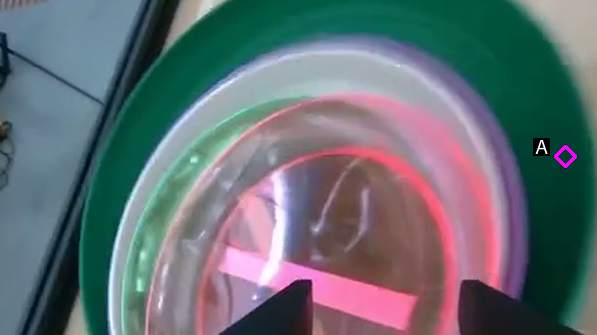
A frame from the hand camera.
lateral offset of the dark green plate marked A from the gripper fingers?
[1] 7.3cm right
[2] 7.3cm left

1

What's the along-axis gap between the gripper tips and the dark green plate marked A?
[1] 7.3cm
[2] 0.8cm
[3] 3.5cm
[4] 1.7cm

1

